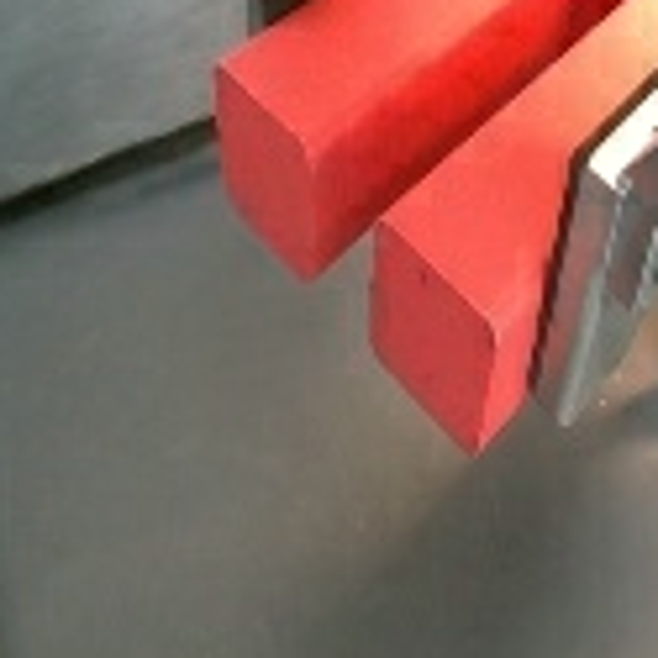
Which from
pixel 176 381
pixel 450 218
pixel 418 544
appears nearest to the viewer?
pixel 450 218

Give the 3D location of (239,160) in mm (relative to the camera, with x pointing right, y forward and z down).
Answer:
(-16, 154, -23)

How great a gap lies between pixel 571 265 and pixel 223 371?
0.16 m

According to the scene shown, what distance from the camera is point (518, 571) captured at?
22.1 cm

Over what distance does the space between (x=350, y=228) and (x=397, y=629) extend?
9.9 centimetres

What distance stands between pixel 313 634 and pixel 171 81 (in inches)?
6.20

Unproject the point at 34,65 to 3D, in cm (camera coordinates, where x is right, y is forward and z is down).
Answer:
(-9.9, 28.6, -6.6)

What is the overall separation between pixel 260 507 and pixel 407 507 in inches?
1.65

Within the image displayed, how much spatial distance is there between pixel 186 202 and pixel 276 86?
0.508 ft

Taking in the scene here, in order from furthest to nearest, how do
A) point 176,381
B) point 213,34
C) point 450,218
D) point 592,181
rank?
point 213,34
point 176,381
point 450,218
point 592,181

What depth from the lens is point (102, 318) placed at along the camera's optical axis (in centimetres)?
27.1

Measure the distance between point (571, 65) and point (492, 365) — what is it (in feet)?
0.17

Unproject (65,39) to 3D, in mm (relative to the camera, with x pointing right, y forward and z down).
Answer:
(-89, 288, -73)

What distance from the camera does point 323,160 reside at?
5.54 inches

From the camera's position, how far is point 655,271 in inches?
4.25

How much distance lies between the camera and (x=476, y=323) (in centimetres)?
12.1

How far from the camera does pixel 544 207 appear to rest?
129 mm

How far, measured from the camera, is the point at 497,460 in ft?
0.78

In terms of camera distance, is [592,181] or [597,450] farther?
[597,450]

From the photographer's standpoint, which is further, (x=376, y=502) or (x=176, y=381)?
(x=176, y=381)

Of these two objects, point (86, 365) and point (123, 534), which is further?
point (86, 365)

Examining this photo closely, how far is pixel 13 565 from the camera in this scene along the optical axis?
0.23 metres

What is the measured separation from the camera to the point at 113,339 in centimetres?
26.7
